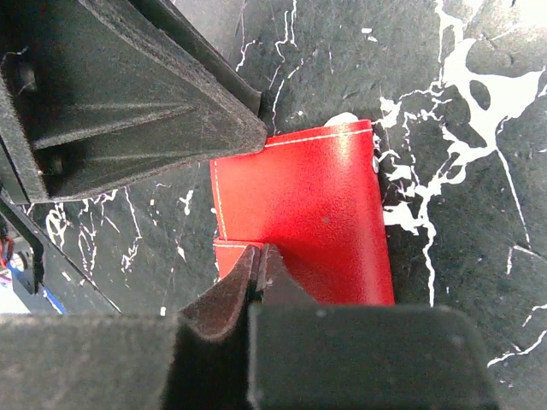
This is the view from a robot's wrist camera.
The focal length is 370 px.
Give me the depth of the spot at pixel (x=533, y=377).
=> About 125 millimetres.
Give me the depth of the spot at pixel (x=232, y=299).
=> About 87 millimetres.
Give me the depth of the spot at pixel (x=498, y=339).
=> About 129 millimetres.
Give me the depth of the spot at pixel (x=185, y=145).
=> About 133 millimetres.
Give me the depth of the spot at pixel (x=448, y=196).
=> About 126 millimetres.
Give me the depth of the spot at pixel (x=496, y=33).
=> About 106 millimetres.
